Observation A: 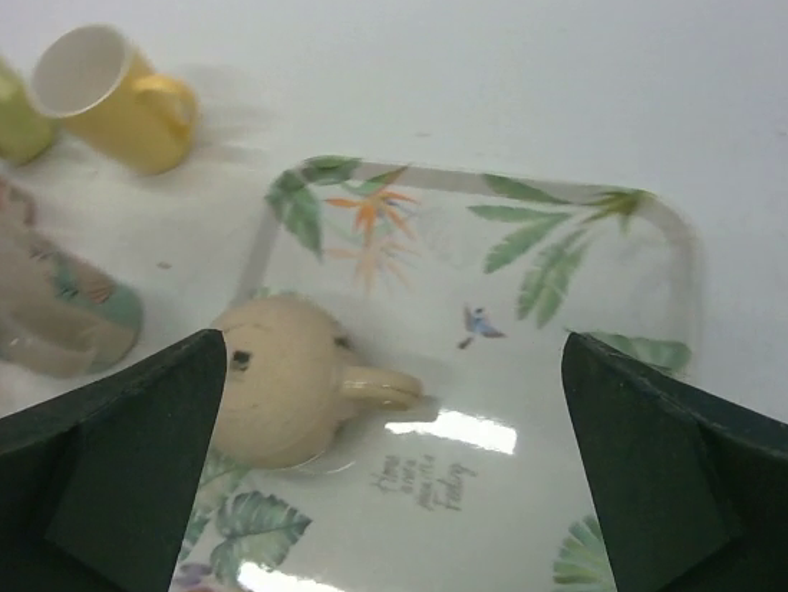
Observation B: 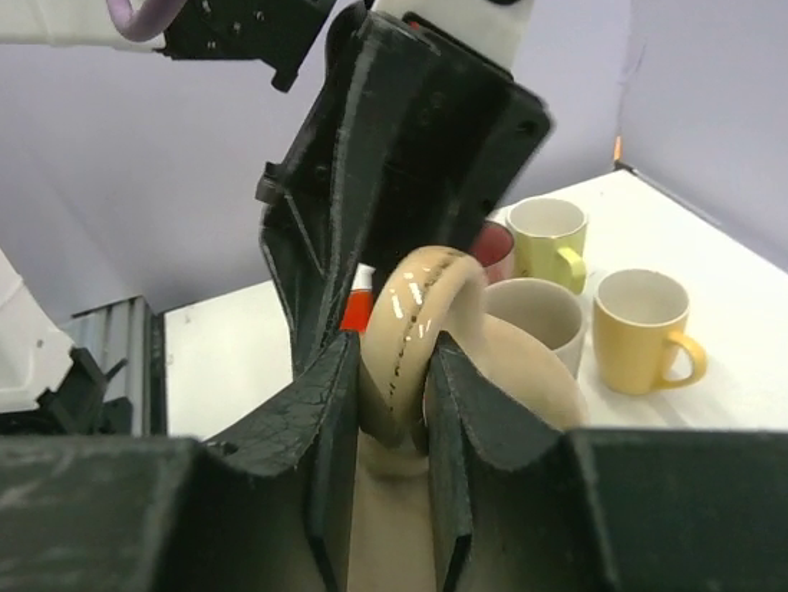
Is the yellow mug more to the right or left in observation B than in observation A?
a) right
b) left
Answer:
a
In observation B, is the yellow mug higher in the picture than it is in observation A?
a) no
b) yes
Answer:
a
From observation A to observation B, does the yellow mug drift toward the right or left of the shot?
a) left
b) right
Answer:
b
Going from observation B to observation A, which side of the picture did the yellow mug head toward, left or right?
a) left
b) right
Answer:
a
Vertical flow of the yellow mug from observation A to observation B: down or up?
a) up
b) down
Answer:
b
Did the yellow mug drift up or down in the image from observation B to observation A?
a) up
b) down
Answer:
a
